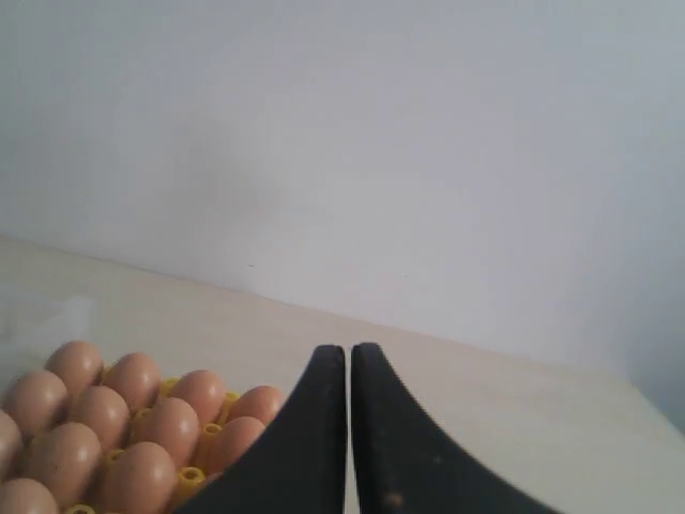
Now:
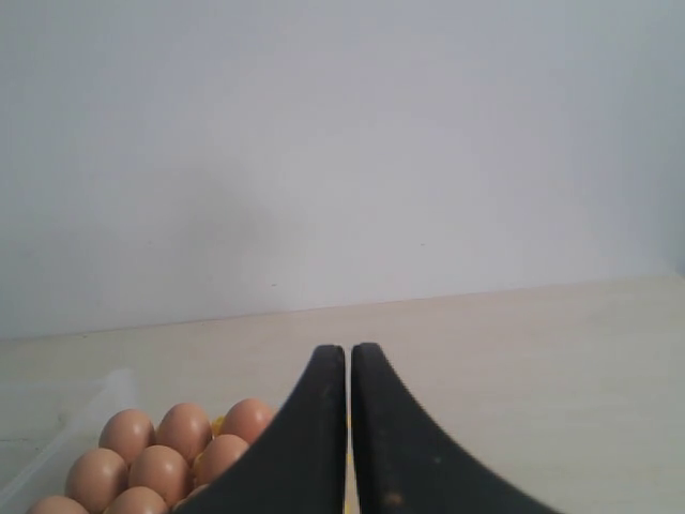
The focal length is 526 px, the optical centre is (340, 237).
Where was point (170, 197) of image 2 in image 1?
[184, 148]
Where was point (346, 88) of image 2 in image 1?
[389, 104]
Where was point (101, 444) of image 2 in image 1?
[47, 368]
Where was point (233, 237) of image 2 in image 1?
[231, 207]
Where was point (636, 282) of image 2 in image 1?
[591, 377]
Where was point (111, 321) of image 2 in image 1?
[81, 248]
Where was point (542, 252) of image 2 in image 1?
[515, 320]
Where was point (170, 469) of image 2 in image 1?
[113, 415]
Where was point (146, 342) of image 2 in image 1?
[110, 279]
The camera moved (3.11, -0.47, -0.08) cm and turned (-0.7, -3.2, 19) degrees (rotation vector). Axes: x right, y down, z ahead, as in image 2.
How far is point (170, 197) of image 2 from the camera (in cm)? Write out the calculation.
Match in image 1: (184, 148)
Lens distortion: small
Without the rotation = (184, 148) rotated by (0.7, 3.2, -19) degrees = (194, 193)
Parallax in x = 194 − 170 = 24 px
Pixels from centre = 194 − 340 = -146 px
Depth = (focal length × move right − pixels from centre × move ahead) / parallax = (526 × 3.11 − (-146) × (-0.08)) / 24 = (1635.86 − 11.68) / 24 = 1624.18 / 24 = 67.7 cm
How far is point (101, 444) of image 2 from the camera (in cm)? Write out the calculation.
Match in image 1: (47, 368)
Lens distortion: small
Without the rotation = (47, 368) rotated by (0.7, 3.2, -19) degrees = (140, 439)
Parallax in x = 140 − 101 = 39 px
Pixels from centre = 140 − 340 = -200 px
Depth = (focal length × move right − pixels from centre × move ahead) / parallax = (526 × 3.11 − (-200) × (-0.08)) / 39 = (1635.86 − 16) / 39 = 1619.86 / 39 = 41.5 cm
